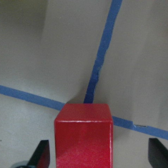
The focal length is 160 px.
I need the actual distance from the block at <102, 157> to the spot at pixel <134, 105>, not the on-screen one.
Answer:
0.069 m.
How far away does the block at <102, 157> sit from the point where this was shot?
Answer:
0.138 m.
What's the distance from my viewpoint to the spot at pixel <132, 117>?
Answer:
0.181 m.
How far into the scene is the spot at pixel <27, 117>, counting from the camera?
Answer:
0.190 m.
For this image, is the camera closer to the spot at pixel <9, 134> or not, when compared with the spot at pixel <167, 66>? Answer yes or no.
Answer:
No.
